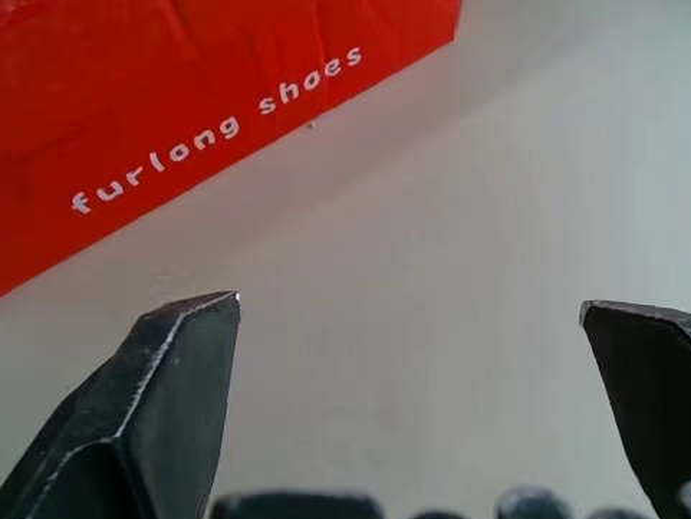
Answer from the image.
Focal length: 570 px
- the spot at pixel (427, 249) range from camera: 7 inches
- measured distance the spot at pixel (335, 5) to the spot at pixel (50, 19): 4 inches
- range to the spot at pixel (25, 224): 7 inches
- the spot at pixel (335, 5) camera depth: 8 inches
